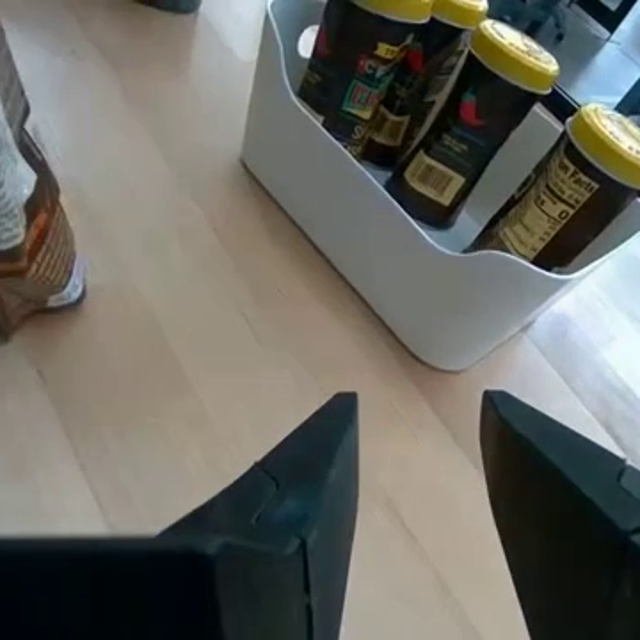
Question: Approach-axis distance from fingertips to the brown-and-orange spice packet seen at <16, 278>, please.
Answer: 9 cm from the fingertips.

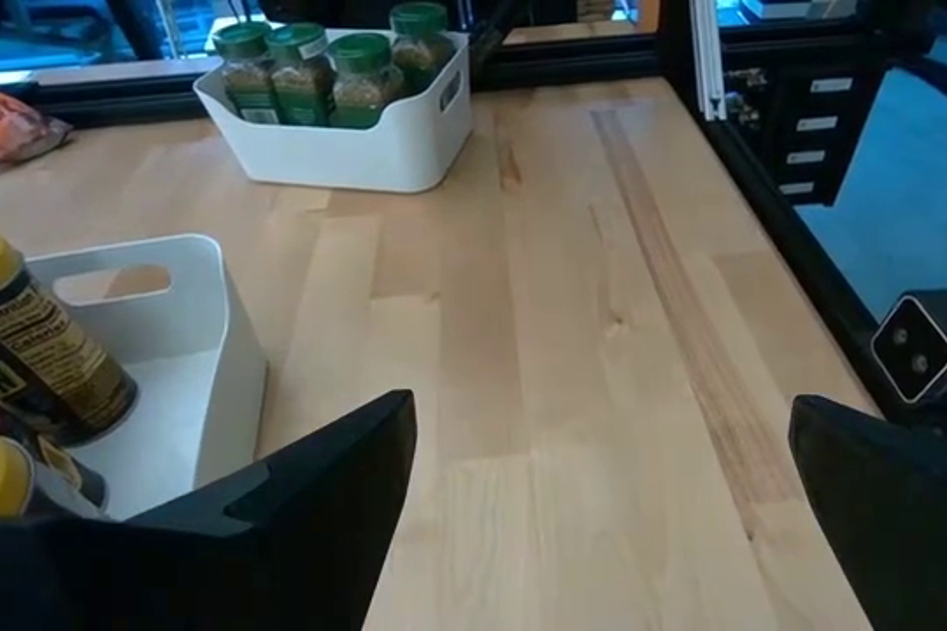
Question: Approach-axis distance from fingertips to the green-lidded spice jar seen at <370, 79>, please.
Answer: 35 cm from the fingertips.

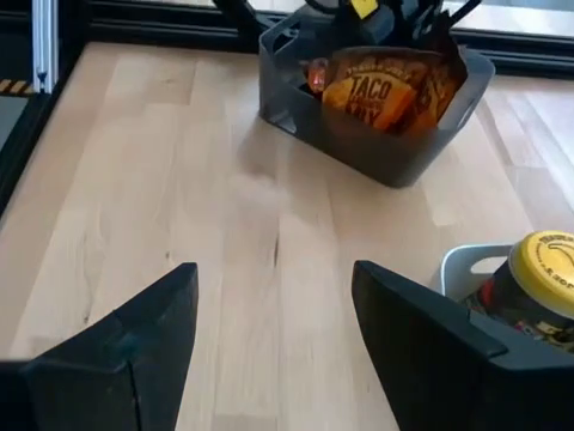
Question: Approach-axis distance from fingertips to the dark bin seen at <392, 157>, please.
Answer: 25 cm from the fingertips.

